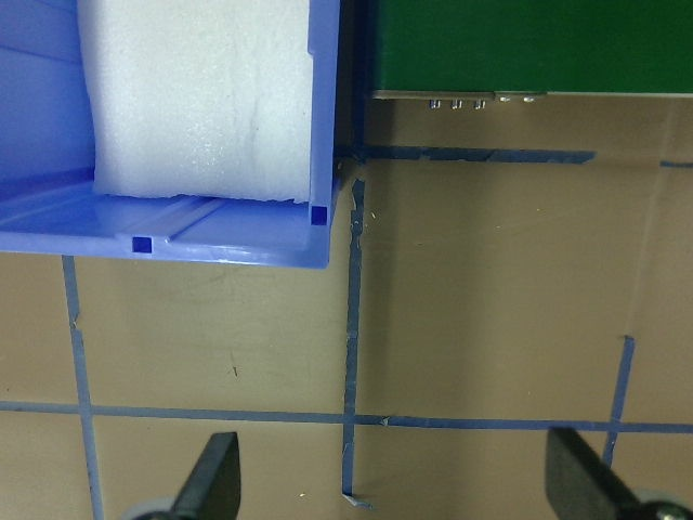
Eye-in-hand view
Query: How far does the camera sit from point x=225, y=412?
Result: I'd estimate 0.456 meters.
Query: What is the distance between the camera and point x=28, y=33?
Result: That's 0.308 meters.
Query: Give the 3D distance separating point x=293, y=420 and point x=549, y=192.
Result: 0.296 meters
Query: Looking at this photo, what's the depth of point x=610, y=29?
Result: It's 0.301 meters away.
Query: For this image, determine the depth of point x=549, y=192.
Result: 0.393 meters.
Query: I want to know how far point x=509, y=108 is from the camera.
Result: It's roughly 0.376 meters from the lens.
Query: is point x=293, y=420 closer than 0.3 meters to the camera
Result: No
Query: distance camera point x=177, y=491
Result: Its depth is about 0.482 meters.
